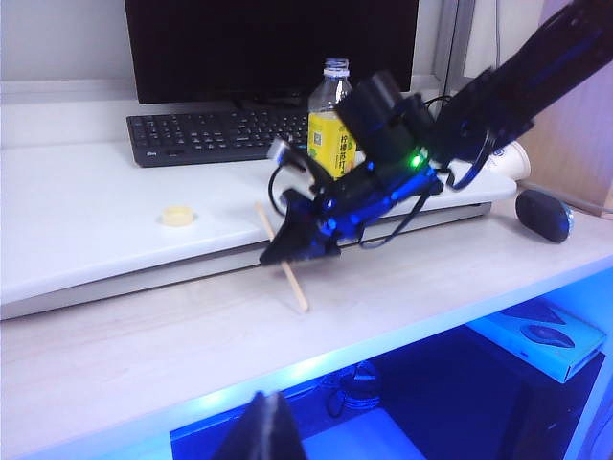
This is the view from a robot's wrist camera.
How far from the camera would you say the spot at x=381, y=396 is? The spot at x=381, y=396 sits about 48.1 inches away.
How far from the camera would you say the spot at x=40, y=420 is? The spot at x=40, y=420 sits about 12.6 inches away.
How far from the camera would you say the spot at x=338, y=406 is? The spot at x=338, y=406 sits about 47.3 inches away.
